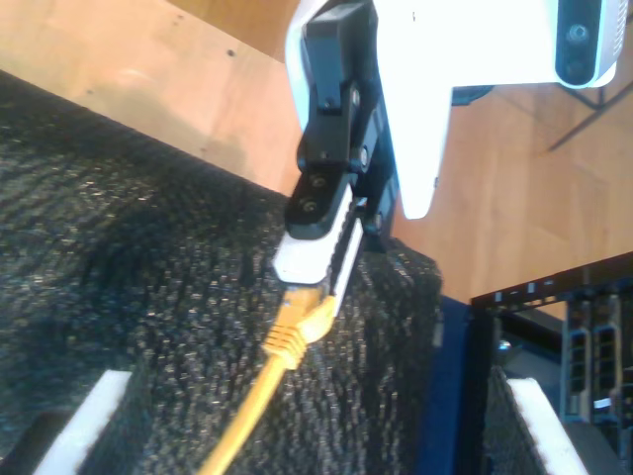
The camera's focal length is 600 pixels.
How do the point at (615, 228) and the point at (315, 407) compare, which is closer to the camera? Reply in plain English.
Closer: the point at (315, 407)
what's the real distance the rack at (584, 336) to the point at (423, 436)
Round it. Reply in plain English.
About 0.2m, straight-line.
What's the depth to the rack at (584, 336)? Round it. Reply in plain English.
The camera is 0.5m from the rack at (584, 336).
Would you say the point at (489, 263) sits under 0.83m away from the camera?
no
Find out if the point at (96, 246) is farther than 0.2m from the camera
yes
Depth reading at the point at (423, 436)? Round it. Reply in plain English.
Close to 0.6m.
